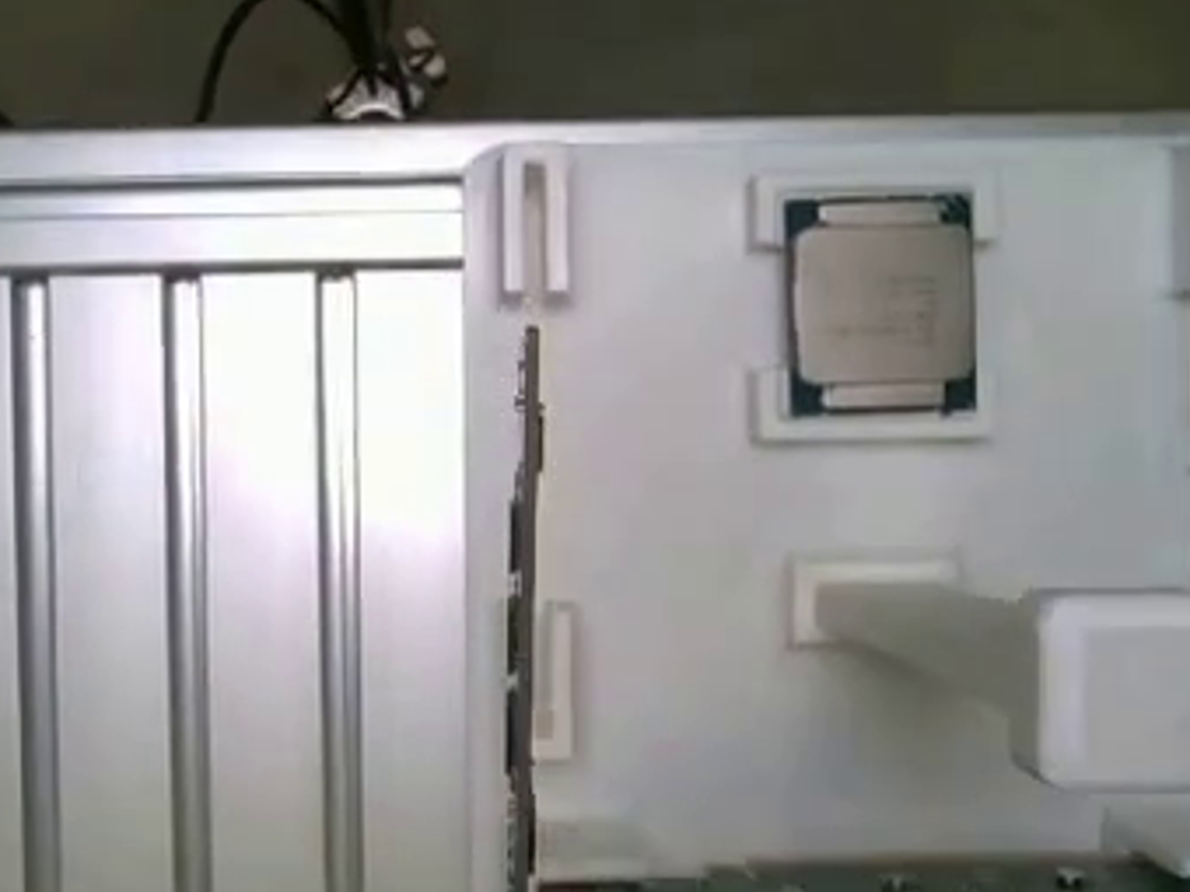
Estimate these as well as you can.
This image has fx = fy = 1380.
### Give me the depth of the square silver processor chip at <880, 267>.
32.6 centimeters

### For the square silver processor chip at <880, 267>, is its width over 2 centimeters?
yes

